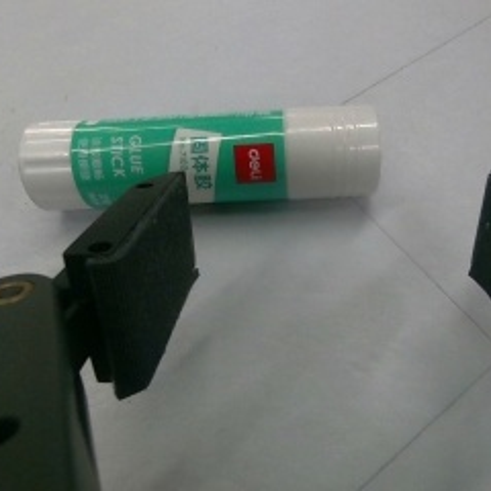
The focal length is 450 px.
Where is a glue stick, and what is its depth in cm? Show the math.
Pixel: (291, 154)
Edge pixels: (21, 165), (379, 150)
Size in the image = sqrt((379 - 21)**2 + (165 - 150)**2) = 358 px
Real size ~ 9.8 cm
Distance from the camera = focal length * real size / size in the image = 450 * 9.8 / 358 = 12.3 cm
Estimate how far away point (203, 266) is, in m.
0.129
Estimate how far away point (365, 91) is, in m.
0.160
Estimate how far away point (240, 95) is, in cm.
16.0
